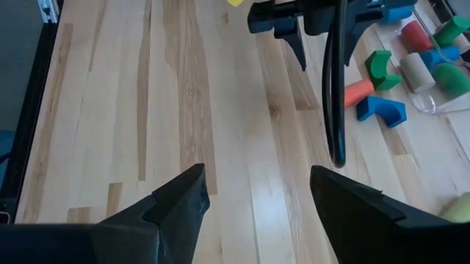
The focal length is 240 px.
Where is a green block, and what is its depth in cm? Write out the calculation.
Location: (384, 81)
Opposite edges: (374, 51), (390, 89)
Apparent span = sqrt((390 - 374)^2 + (89 - 51)^2) = 41 px
Actual span: about 6.9 cm
Distance = focal length * actual span / apparent span = 240 * 6.9 / 41 = 40.4 cm
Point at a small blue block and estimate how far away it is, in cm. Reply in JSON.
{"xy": [391, 109], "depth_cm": 36.2}
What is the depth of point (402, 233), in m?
0.054
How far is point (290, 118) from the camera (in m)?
0.361
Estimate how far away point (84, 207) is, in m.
0.280
